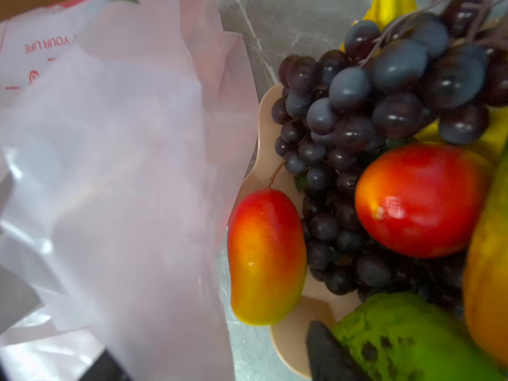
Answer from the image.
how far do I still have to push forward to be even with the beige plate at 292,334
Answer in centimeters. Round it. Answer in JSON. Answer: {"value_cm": 4}
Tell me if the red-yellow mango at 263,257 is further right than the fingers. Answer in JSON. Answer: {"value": true}
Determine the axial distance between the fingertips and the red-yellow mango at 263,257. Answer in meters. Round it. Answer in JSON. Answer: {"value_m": 0.05}
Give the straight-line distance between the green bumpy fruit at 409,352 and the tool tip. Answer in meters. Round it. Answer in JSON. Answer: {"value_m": 0.07}
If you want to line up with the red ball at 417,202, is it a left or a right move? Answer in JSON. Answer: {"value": "right"}
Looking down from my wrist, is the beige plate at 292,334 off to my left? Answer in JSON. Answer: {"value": false}
